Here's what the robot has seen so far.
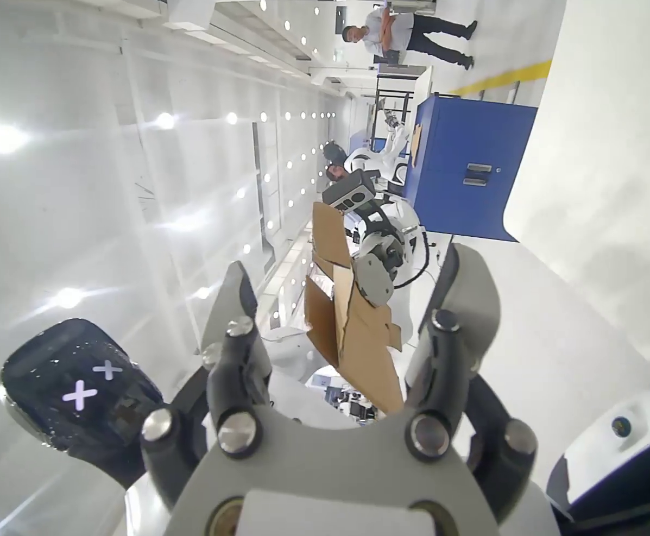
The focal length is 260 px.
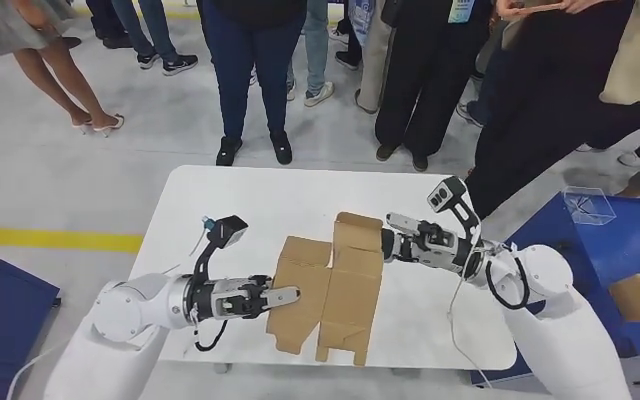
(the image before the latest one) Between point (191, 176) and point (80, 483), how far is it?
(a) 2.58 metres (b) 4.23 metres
b
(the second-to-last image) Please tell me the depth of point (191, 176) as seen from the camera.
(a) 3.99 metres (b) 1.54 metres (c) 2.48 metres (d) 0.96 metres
a
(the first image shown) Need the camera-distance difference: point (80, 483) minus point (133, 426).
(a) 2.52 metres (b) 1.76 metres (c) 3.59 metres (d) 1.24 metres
a
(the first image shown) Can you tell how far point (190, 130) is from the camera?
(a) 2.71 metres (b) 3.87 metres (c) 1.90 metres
b
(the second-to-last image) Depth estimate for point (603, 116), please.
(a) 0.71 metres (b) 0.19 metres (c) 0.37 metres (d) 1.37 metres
c
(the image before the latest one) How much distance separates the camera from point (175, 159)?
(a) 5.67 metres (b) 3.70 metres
b
